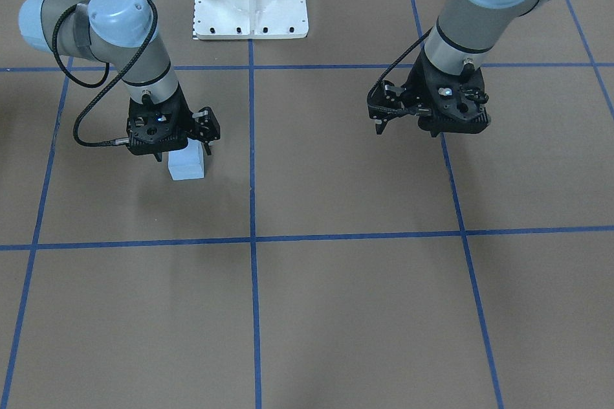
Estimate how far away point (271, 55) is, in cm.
101.5
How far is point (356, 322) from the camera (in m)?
0.78
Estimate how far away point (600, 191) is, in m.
0.91
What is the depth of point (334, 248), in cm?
83.5
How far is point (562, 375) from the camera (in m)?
0.76
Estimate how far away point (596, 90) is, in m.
1.02
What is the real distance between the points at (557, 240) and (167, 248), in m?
0.74
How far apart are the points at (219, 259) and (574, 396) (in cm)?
64.8
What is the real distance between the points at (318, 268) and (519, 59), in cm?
70.2
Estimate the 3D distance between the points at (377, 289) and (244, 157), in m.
0.36
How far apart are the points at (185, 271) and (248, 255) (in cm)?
11.6
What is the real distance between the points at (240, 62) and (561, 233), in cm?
75.2
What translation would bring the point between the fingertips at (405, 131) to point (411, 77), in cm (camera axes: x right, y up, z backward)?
-2.3, 5.9, 11.7
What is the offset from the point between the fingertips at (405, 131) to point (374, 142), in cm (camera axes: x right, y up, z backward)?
-0.8, 0.2, -21.0
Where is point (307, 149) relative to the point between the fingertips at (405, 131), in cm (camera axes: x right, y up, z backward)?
-14.9, -1.4, -19.8
